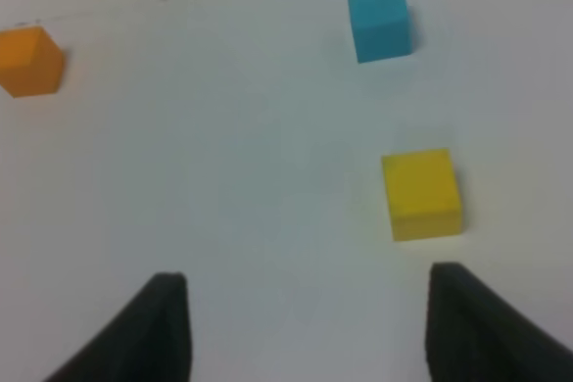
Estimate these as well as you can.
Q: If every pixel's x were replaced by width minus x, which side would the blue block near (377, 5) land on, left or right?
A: Left
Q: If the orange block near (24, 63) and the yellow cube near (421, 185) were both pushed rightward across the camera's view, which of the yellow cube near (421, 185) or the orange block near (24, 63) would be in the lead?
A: The yellow cube
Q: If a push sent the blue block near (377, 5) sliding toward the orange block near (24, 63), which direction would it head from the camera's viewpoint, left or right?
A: Left
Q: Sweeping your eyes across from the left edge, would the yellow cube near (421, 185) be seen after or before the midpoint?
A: After
